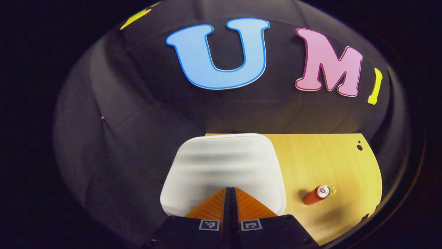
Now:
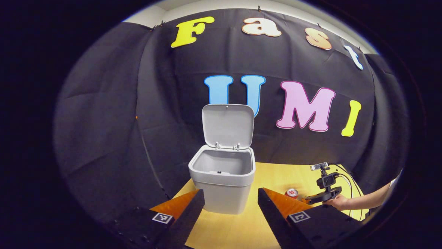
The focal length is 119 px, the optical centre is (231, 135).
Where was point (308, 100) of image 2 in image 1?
[336, 56]
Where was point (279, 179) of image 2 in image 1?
[299, 157]
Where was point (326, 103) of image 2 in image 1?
[356, 65]
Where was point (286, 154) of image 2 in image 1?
[306, 124]
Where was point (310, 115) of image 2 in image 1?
[339, 75]
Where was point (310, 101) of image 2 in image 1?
[339, 58]
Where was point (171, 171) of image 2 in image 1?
[168, 162]
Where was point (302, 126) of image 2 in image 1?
[329, 88]
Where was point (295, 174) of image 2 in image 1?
[317, 150]
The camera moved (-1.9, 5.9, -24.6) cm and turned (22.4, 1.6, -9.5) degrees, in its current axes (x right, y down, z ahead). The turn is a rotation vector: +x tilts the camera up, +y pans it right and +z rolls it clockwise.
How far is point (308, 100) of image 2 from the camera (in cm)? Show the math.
Same point in image 1: (336, 56)
Lens distortion: too large to triangulate
Depth ~ 54.3 cm
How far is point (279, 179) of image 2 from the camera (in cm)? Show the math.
Same point in image 1: (299, 157)
Lens distortion: too large to triangulate
Depth ~ 65.5 cm
